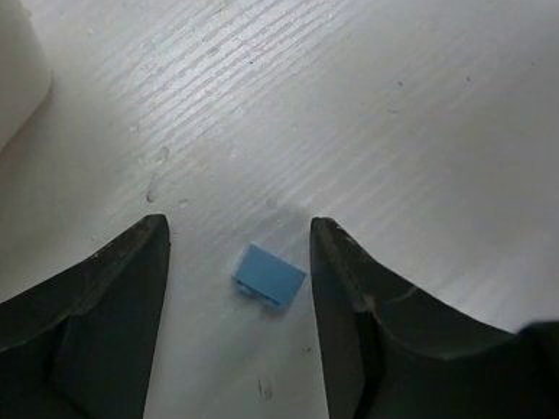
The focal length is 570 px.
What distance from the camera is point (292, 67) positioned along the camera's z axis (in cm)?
16.2

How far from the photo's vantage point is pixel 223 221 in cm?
15.7

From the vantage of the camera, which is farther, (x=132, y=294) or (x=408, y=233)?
(x=408, y=233)

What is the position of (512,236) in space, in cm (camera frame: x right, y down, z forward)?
(6.8, 0.8, 16.6)

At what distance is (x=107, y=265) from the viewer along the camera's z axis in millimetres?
107

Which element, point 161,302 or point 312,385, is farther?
point 312,385

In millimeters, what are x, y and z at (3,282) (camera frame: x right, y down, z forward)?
(-74, 19, 150)

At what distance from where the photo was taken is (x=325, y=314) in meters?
0.118

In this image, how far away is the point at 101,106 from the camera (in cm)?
15.5

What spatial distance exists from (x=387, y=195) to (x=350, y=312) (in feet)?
0.268

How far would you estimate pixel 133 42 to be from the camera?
0.157 meters

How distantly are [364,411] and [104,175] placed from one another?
10.5cm

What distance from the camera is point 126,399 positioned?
0.103 metres

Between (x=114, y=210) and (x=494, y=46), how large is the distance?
0.122 metres

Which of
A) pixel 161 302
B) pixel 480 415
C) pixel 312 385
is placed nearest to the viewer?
pixel 480 415

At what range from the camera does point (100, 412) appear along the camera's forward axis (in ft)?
0.284

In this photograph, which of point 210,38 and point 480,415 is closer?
point 480,415

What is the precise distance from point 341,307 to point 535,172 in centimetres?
10.3

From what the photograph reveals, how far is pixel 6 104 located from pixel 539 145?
14.8cm

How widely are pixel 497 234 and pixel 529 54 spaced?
0.056m

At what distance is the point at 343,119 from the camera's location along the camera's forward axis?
163mm

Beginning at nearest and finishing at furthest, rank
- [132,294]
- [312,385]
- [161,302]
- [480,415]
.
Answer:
[480,415]
[132,294]
[161,302]
[312,385]

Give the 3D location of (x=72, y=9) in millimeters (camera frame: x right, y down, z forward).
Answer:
(-59, -57, 156)
